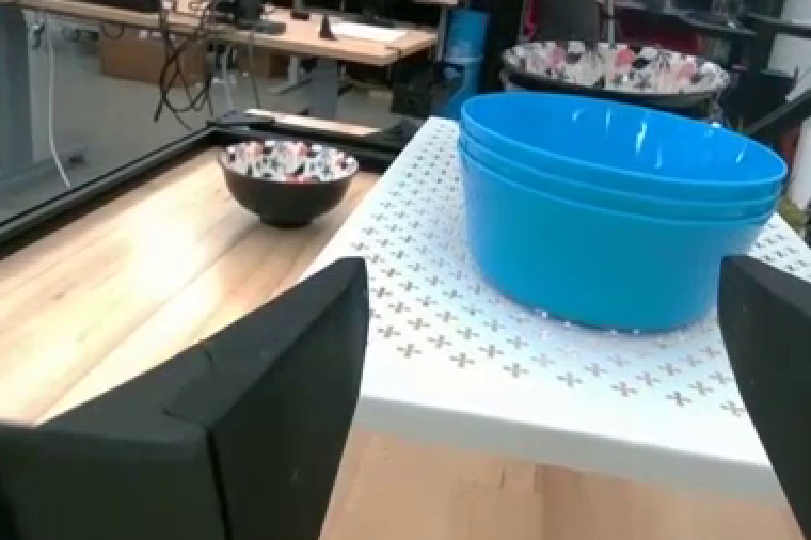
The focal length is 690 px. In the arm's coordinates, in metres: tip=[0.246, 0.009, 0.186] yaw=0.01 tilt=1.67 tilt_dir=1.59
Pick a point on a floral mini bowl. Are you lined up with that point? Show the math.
Floral mini bowl: at (615, 67)
Where the gripper would land if it went straight down: below the picture
Offset right in the picture ≈ 0.056 m
Offset up in the picture ≈ 0.270 m
Picture right, in the arm's axes = (cos(yaw), sin(yaw)) = (cos(0.01), sin(0.01)) = (1.000, 0.010)
Picture up, in the arm's axes = (-sin(yaw), cos(yaw)) = (-0.010, 1.000)
Move = offset right × picture right + offset up × picture up = 0.056 × (1.000, 0.010) + 0.270 × (-0.010, 1.000) = (0.053, 0.271) m
New position = tip + move = (0.246, 0.009) + (0.053, 0.271) = (0.299, 0.280) m
Distance to move = √(0.053² + 0.271²) = 0.276 m
Lined up (within 0.02 m)? 0.276 ≥ 0.02, so no
